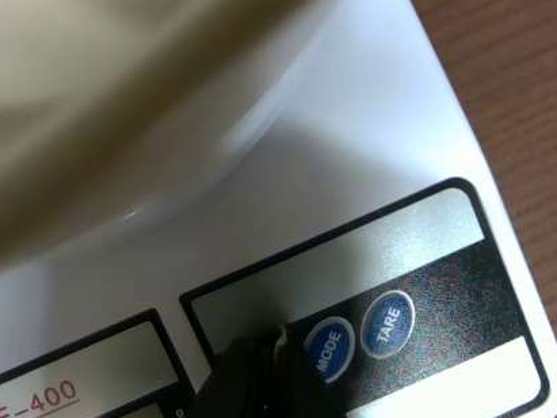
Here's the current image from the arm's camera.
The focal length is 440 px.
> Distance from pixel [76, 194] to pixel [193, 98] (cm)? Digits only.
3.3
> Distance from pixel [44, 15] to pixel [392, 415] (cm)? Digits only.
12.1
> Distance from pixel [153, 86] to pixel [10, 110] (cm)? Digits only.
3.4
> does pixel [34, 145] sit further than 20 centimetres away from the lens
(Y/N)
N
> Checking: how far is pixel [193, 98] from my camera right now (cm)? Digits only.
9.7
> I'd like the distance from the camera to pixel [76, 194]. Answer in cm. Digits only.
9.6
